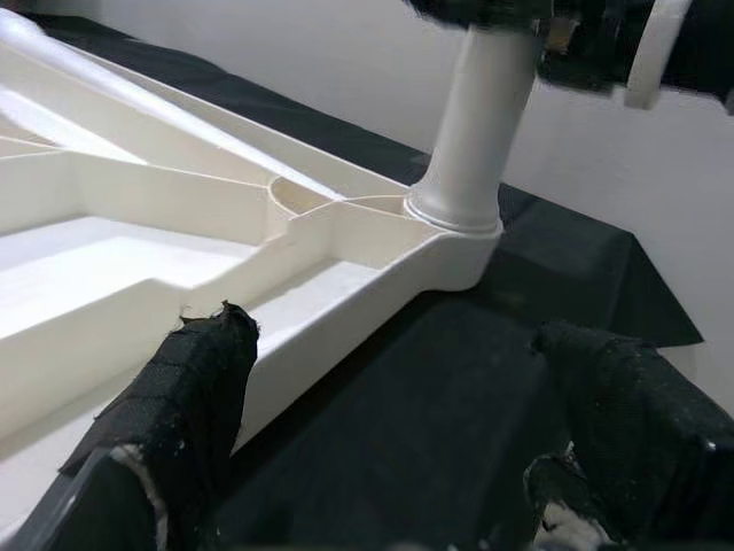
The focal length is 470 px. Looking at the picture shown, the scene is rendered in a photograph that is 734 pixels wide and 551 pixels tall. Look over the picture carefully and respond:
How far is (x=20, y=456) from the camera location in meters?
0.14

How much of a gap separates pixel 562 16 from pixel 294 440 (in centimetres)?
20.3

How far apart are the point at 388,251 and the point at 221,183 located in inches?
3.79

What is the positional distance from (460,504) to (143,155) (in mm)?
297

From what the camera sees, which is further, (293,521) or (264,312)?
(264,312)

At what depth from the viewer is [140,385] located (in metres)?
0.07

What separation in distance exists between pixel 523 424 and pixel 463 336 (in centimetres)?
6.0

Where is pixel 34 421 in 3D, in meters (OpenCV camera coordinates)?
(-0.106, 0.046, 0.146)

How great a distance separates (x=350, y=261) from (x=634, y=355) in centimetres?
20.1

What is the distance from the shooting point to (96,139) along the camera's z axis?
337mm

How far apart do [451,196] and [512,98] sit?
0.06m

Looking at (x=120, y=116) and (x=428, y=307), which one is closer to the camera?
(x=428, y=307)

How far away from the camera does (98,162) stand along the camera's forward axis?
0.24 m

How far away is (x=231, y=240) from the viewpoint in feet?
0.87

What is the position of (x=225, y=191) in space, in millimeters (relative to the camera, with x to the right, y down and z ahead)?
(-78, -45, 249)

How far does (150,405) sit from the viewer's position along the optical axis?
0.208 feet

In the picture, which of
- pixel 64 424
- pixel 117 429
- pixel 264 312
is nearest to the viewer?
pixel 117 429

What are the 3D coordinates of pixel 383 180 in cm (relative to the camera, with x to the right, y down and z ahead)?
(0.7, -6.2, 30.9)

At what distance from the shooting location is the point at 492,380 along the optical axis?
23.0 centimetres

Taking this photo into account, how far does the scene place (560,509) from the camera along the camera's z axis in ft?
0.27

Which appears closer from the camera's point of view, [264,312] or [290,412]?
[290,412]

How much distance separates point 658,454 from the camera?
0.07m

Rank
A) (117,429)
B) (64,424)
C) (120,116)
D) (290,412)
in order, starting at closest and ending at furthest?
(117,429) < (64,424) < (290,412) < (120,116)
